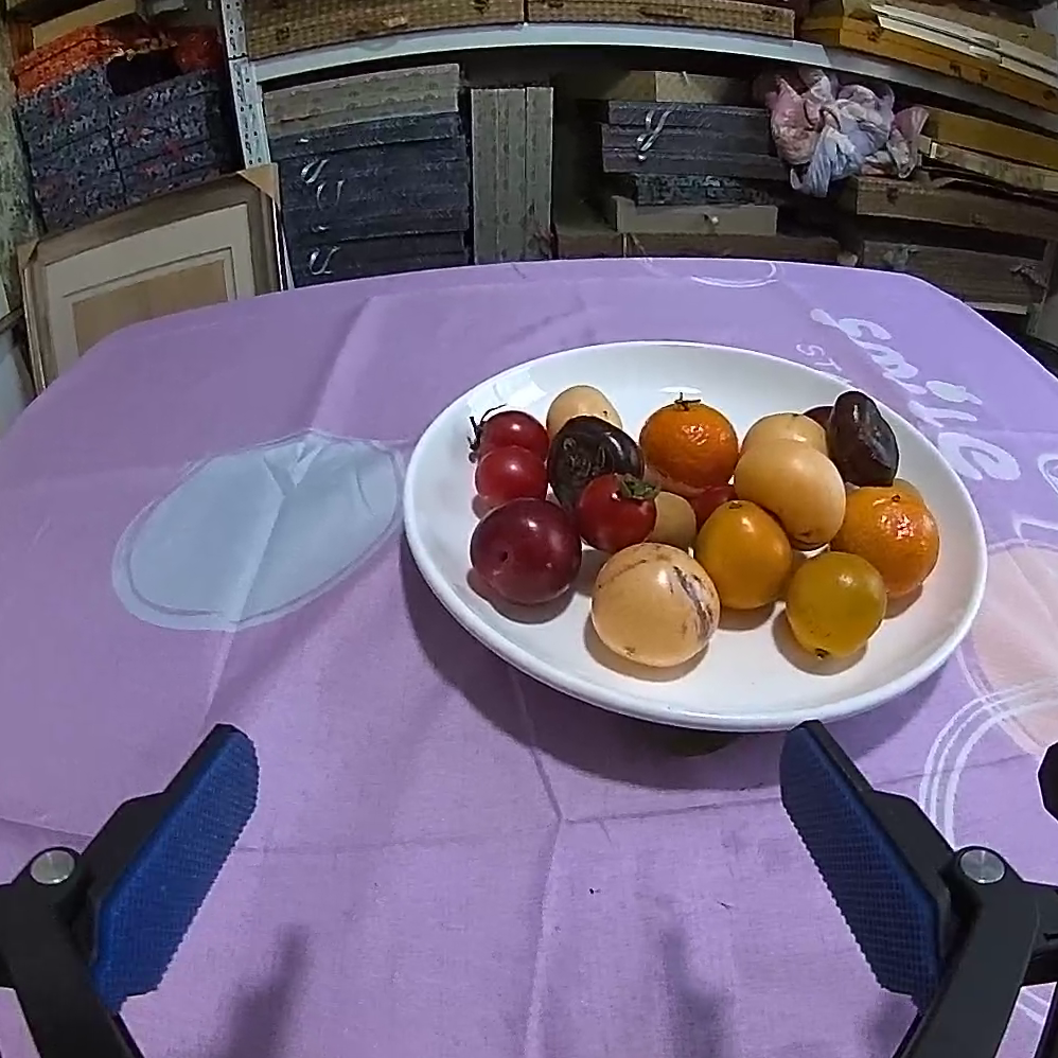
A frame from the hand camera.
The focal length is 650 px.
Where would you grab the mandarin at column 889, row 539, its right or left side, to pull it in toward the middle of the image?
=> Left.
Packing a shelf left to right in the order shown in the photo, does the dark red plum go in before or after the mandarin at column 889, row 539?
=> Before.
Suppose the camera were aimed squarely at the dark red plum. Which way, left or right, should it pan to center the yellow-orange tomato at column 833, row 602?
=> Right.
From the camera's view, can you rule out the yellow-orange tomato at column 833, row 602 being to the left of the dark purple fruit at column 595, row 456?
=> Yes.
